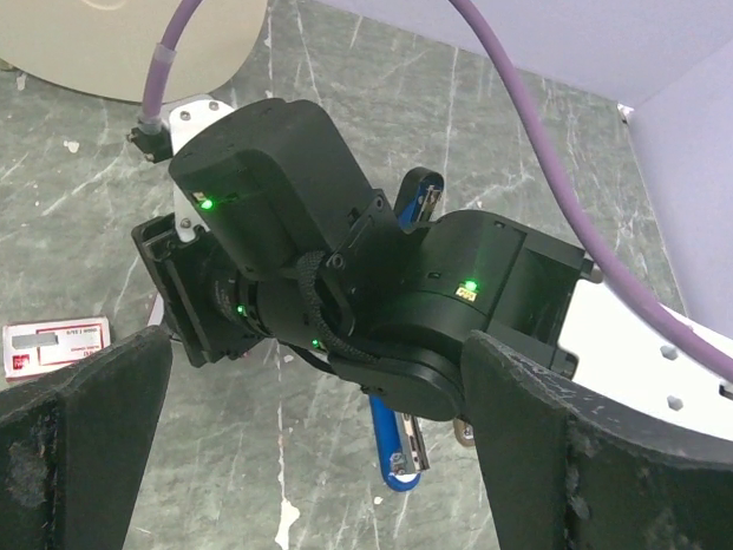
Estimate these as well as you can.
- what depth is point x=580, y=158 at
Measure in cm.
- 76.3 cm or so.
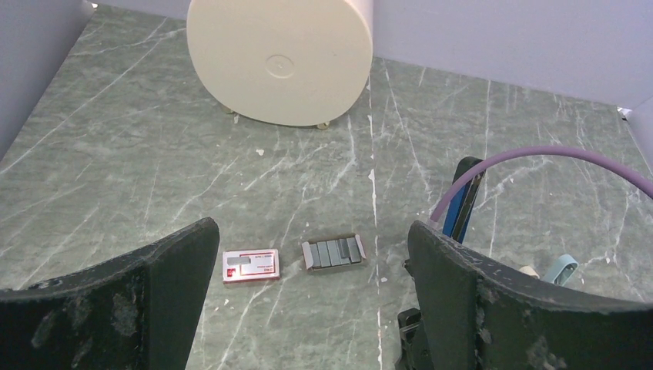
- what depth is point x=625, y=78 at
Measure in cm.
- 70.3 cm or so.
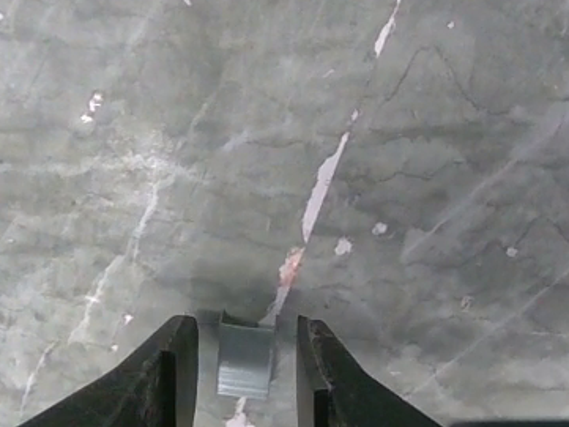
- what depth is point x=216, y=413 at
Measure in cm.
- 16.8 cm or so.
